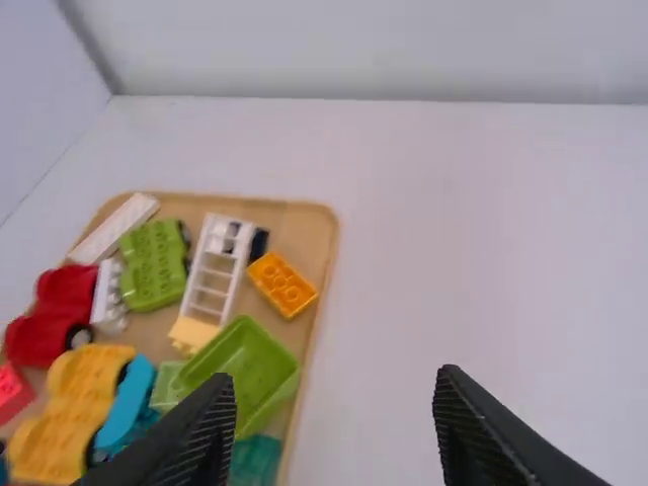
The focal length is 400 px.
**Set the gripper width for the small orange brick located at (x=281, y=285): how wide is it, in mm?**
Roughly 34 millimeters.

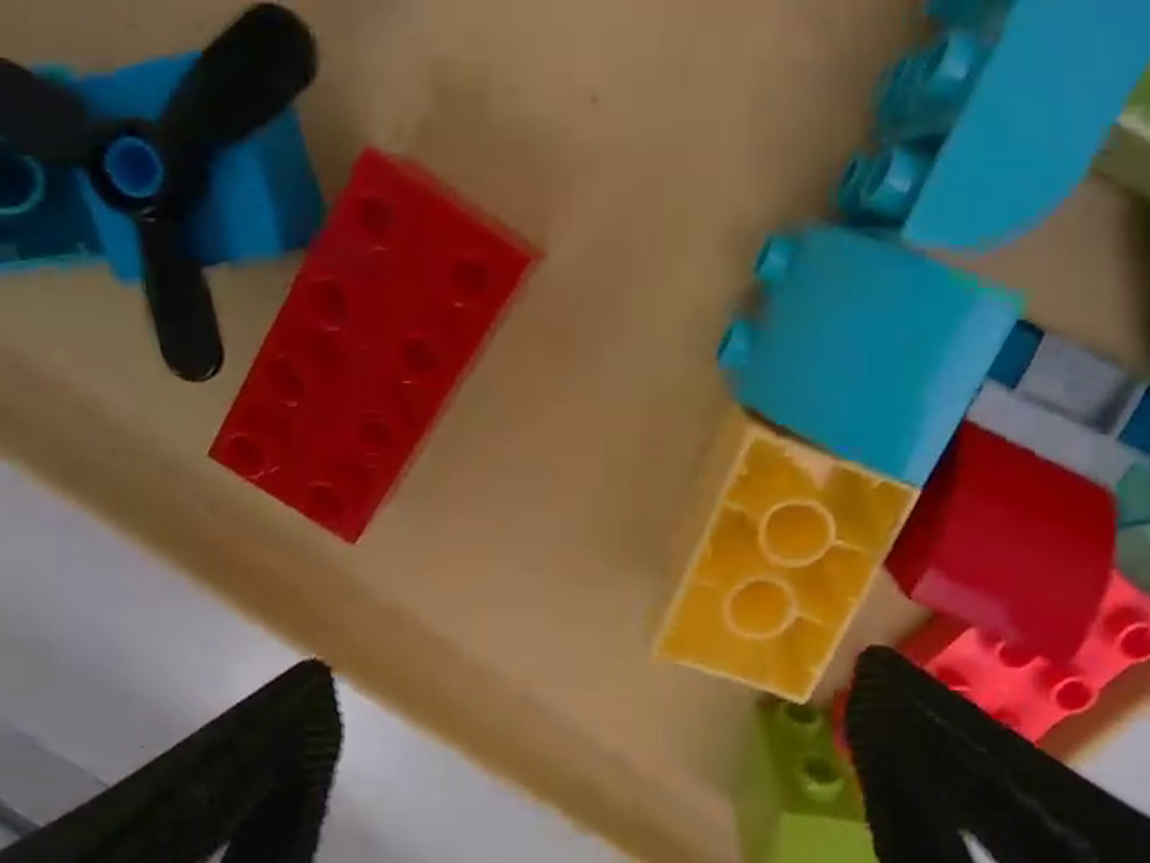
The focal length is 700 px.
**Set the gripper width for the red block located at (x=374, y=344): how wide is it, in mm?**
Roughly 32 millimeters.

